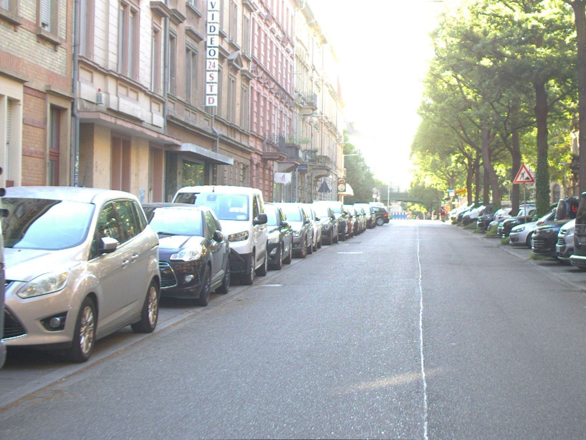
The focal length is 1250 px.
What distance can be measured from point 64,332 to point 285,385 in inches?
80.7

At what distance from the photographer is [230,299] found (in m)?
19.7

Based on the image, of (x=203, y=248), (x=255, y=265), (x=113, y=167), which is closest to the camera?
(x=203, y=248)

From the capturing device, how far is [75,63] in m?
29.9

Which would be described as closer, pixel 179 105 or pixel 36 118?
pixel 36 118

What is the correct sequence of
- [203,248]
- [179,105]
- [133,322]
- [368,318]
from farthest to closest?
[179,105], [203,248], [368,318], [133,322]

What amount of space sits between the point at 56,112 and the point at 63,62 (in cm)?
127

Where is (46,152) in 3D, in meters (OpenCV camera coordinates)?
(-5.46, -1.48, 27.80)

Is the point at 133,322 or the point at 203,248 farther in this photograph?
the point at 203,248

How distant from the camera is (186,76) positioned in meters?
43.5

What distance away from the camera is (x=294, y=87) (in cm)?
7762

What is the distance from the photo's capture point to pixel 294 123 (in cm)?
7813

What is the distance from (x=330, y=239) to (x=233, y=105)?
48.0 feet

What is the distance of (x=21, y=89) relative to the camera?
25.8 m

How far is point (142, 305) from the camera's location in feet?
44.6

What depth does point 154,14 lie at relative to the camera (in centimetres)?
3786

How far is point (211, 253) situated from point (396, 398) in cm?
846

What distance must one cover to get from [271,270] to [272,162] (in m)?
42.2

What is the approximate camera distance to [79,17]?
3019cm

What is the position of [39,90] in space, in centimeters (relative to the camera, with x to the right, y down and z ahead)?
(-549, -279, 2716)

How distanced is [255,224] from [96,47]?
11.3m

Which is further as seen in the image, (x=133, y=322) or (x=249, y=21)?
(x=249, y=21)

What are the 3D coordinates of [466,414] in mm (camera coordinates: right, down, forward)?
(1293, 1439, 9338)
